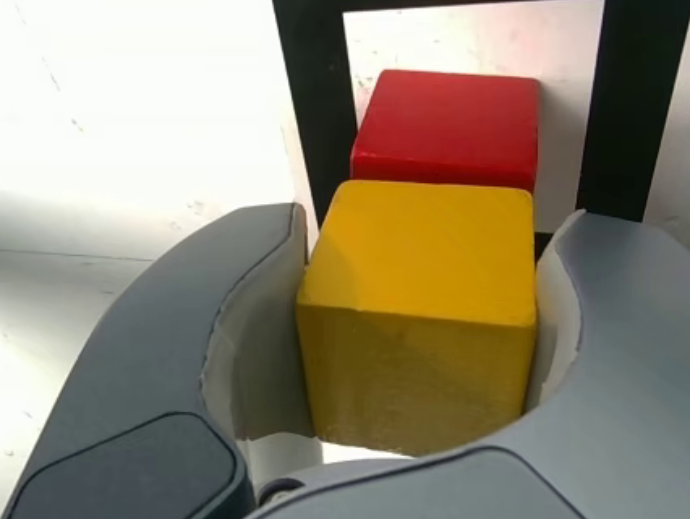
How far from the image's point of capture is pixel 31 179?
0.23 metres

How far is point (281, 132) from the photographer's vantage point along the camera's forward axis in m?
0.19

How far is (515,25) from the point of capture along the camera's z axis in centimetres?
15.4

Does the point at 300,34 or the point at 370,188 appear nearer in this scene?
the point at 370,188

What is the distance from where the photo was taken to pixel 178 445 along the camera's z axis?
7.0 centimetres

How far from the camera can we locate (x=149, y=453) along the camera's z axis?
7.0cm

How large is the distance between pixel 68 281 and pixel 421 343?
8.24 inches

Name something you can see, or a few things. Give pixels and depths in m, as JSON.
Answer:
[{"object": "yellow cube", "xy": [420, 310], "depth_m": 0.100}, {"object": "red cube", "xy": [451, 128], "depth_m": 0.145}]

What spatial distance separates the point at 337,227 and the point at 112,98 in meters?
0.11

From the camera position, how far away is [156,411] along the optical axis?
0.07 metres

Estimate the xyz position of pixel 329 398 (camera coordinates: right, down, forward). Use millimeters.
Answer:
(-3, 25, 114)

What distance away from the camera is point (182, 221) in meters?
0.23

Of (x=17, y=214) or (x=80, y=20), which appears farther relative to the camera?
(x=17, y=214)

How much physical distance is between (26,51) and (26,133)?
34 millimetres

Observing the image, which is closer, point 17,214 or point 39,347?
point 17,214

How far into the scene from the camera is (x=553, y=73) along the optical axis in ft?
0.53

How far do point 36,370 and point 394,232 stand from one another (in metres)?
0.28

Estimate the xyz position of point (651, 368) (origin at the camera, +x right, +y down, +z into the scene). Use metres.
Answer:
(0.034, 0.012, 0.071)
